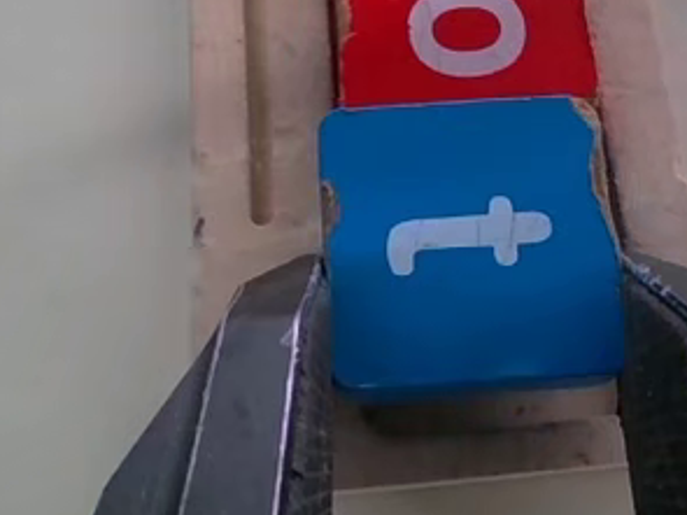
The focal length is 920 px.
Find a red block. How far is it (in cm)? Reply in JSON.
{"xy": [457, 5], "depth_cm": 11.1}
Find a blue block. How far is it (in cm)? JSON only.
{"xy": [471, 255], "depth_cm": 9.5}
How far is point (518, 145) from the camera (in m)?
0.100
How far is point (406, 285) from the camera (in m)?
0.094
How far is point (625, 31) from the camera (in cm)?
12.4
